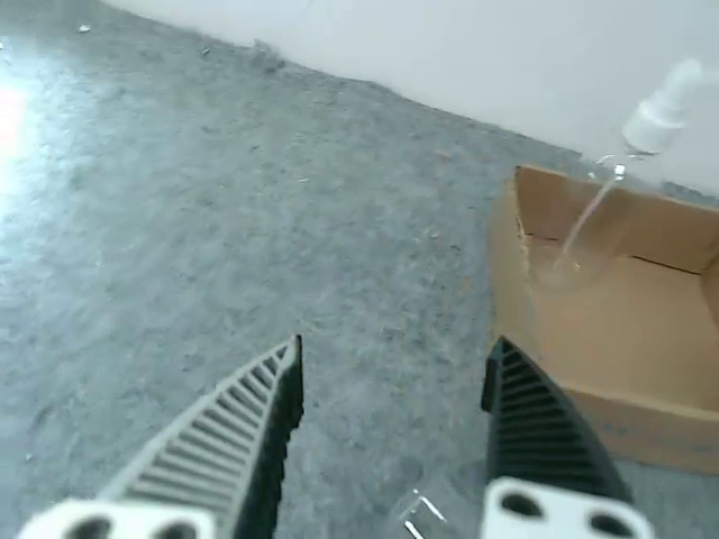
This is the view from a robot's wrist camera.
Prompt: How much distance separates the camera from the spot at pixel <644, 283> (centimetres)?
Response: 41.5 centimetres

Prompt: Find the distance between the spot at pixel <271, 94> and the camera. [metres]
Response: 0.496 metres

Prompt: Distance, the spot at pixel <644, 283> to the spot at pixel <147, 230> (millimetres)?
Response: 391 millimetres

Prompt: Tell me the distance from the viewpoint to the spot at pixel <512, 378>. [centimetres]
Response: 11.2 centimetres

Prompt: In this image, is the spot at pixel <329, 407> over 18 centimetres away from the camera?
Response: yes

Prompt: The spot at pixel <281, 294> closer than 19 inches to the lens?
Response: yes

